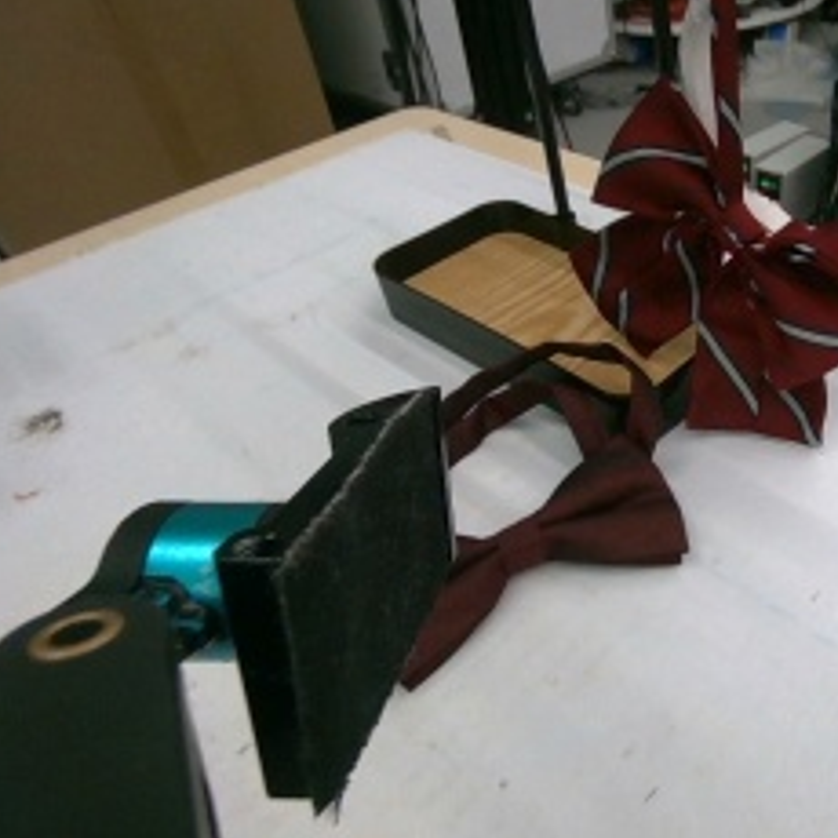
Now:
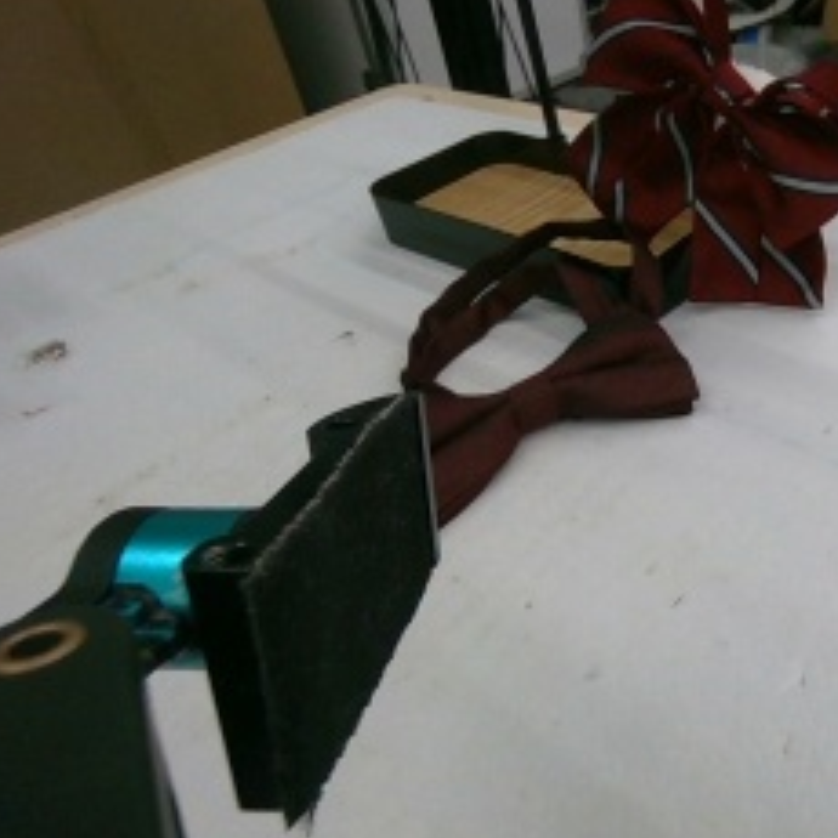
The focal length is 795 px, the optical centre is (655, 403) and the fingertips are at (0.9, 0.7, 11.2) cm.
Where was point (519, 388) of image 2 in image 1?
[507, 534]
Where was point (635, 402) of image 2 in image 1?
[624, 554]
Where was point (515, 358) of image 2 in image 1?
[509, 477]
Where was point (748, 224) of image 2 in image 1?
[751, 354]
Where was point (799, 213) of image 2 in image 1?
[803, 361]
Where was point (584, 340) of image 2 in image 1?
[576, 478]
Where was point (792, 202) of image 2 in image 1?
[796, 350]
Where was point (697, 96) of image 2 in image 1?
[707, 230]
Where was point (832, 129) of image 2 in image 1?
out of view
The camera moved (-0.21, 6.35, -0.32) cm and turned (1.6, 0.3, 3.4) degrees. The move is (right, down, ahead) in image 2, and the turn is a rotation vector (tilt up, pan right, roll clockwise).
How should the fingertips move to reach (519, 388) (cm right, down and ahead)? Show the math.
In image 1: (507, 534)
Lens distortion: small
Corrected for the turn = (507, 534) rotated by (-1.6, -0.3, -3.4) degrees = (511, 566)
Parallax in y = 566 − 388 = 178 px
Pixels from centre = 566 − 403 = 163 px
Depth = (focal length × move down − pixels from centre × move ahead) / parallax = (795 × 6.35 − 163 × (-0.32)) / 178 = (5048.25 − (-52.16)) / 178 = 5100.41 / 178 = 28.7 cm
Right of the camera = (x − centre x) × depth / focal length = (519 − 655) × 28.7 / 795 = -4.9 cm
Down from the camera = (y − centre y) × depth / focal length = (388 − 403) × 28.7 / 795 = -0.5 cm
From the fingertips = (right, down, depth) − fingertips = (-4.9, -0.5, 28.7) − (0.9, 0.7, 11.2) = (-5.8, -1.2, 17.5) cm
Between the fingers? no
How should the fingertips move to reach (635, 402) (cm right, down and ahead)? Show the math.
In image 1: (624, 554)
Lens distortion: small
Corrected for the turn = (624, 554) rotated by (-1.6, -0.3, -3.4) degrees = (629, 579)
Parallax in y = 579 − 402 = 177 px
Pixels from centre = 579 − 403 = 176 px
Depth = (focal length × move down − pixels from centre × move ahead) / parallax = (795 × 6.35 − 176 × (-0.32)) / 177 = (5048.25 − (-56.32)) / 177 = 5104.57 / 177 = 28.8 cm
Right of the camera = (x − centre x) × depth / focal length = (635 − 655) × 28.8 / 795 = -0.7 cm
Down from the camera = (y − centre y) × depth / focal length = (402 − 403) × 28.8 / 795 = 0.0 cm
From the fingertips = (right, down, depth) − fingertips = (-0.7, 0.0, 28.8) − (0.9, 0.7, 11.2) = (-1.6, -0.7, 17.6) cm
Between the fingers? no
